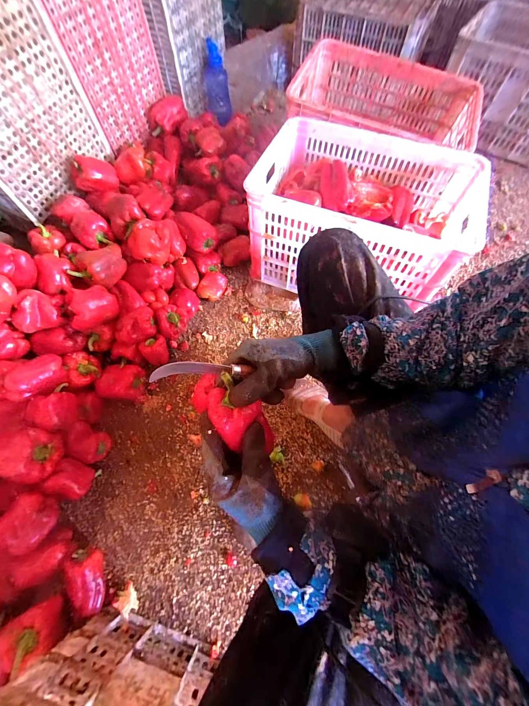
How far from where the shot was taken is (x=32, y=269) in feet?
2.059

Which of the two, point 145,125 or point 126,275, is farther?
point 145,125

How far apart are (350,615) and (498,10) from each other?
6.174ft

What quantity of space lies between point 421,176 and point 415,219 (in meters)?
0.116

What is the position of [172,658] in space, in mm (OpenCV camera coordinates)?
(-163, 540, 493)

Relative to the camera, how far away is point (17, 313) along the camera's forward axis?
0.608 m

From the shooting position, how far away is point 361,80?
89.8cm

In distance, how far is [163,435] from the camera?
2.332ft

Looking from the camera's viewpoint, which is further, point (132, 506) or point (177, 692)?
point (132, 506)

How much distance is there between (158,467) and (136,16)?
135.7 centimetres

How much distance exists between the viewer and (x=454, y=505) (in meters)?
0.250

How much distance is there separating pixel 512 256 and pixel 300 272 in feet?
3.165

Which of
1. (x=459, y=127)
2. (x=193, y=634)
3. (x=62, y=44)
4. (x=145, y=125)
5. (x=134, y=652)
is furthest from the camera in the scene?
(x=145, y=125)

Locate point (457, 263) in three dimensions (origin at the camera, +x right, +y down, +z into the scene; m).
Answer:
(0.406, -0.188, 0.586)

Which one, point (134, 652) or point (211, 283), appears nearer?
point (134, 652)

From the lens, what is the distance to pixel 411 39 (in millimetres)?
1048

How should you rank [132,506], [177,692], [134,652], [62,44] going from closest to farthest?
[177,692], [134,652], [132,506], [62,44]

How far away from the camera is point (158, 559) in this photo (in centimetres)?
60.6

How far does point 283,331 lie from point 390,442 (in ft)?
1.644

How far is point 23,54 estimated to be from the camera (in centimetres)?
65.7

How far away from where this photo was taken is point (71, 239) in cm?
81.7

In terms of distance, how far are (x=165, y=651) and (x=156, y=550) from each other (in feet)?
0.536

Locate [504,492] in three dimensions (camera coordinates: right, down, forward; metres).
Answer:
(0.181, 0.105, 0.210)
